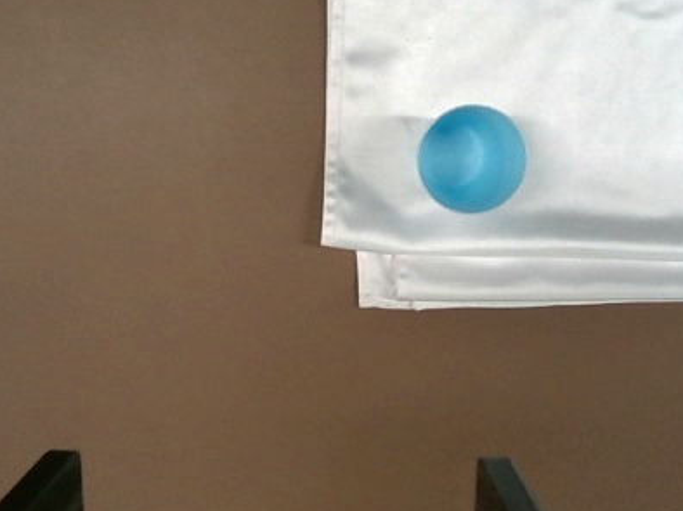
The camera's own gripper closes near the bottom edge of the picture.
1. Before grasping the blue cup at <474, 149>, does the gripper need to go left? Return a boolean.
false
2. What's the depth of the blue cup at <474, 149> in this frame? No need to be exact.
0.45 m
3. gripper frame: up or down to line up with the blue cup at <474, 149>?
up
